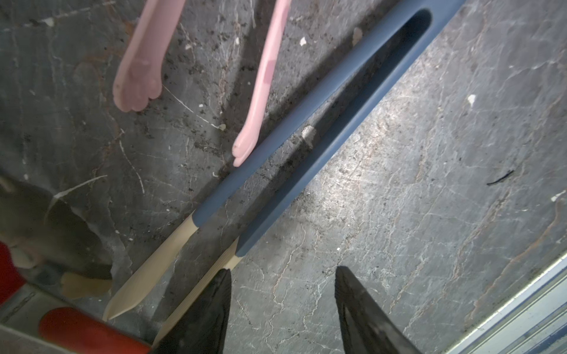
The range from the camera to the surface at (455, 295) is 159 mm.
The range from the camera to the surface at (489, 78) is 107 mm.
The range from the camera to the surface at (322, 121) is 112 mm.
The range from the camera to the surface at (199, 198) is 127 mm.
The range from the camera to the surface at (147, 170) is 121 mm.
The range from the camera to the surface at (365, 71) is 104 mm.
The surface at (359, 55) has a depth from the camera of 86 mm.
